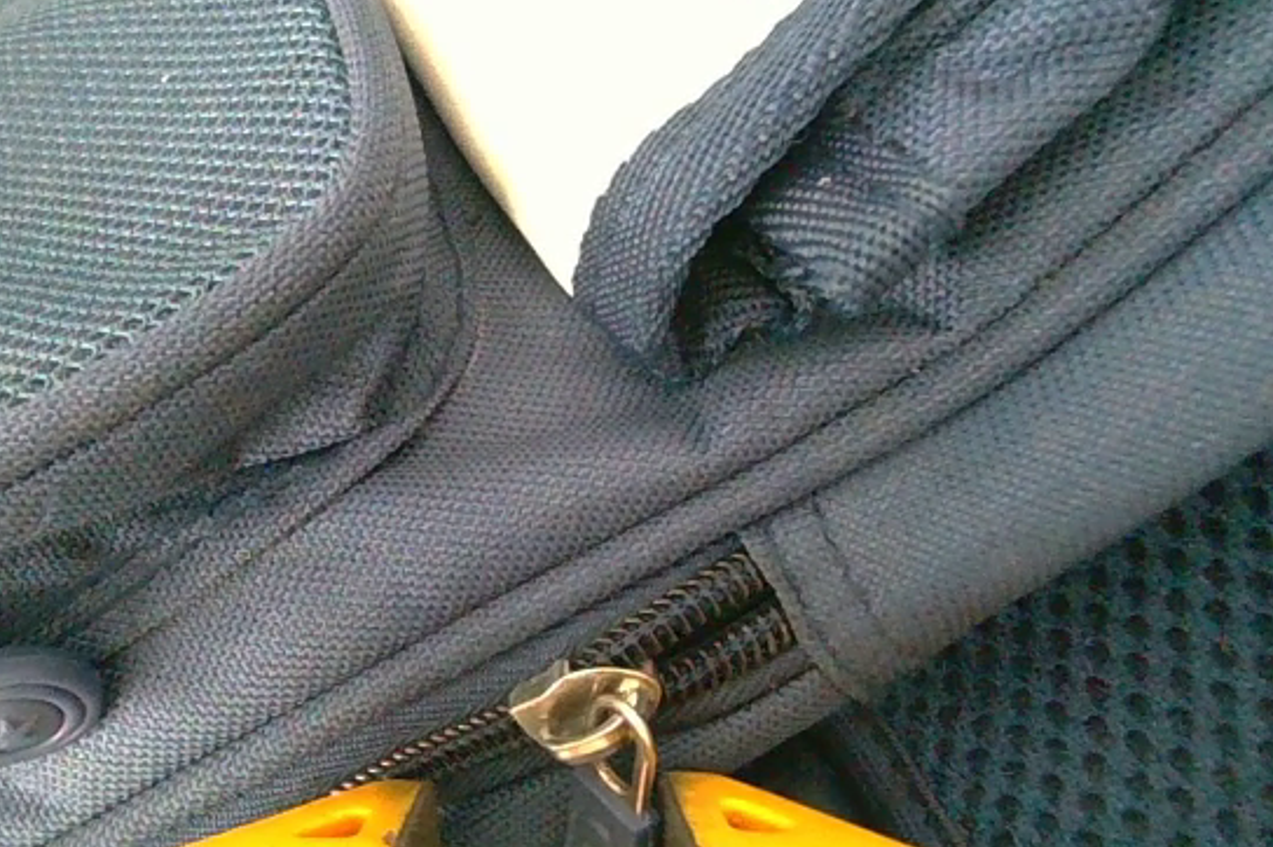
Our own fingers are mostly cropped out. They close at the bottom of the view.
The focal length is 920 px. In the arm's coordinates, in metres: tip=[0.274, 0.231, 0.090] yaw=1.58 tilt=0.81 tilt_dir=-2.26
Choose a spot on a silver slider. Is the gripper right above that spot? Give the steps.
Silver slider: at (581, 710)
Going straight down, the gripper lands at: (558, 836)
Error right in the image ~ 0.006 m
Error up in the image ~ 0.015 m
Image right, in the arm's axes = (cos(yaw), sin(yaw)) = (cos(1.58), sin(1.58)) = (-0.009, 1.000)
Image up, in the arm's axes = (-sin(yaw), cos(yaw)) = (-1.000, -0.009)
Move = error right * image right + error up * image up = 0.006 * (-0.009, 1.000) + 0.015 * (-1.000, -0.009) = (-0.015, 0.006) m
New position = tip + move = (0.274, 0.231) + (-0.015, 0.006) = (0.259, 0.237) m
Distance to move = sqrt((-0.015)**2 + 0.006**2) = 0.016 m
Lined up (within 0.02 m)? 0.016 < 0.02, so yes
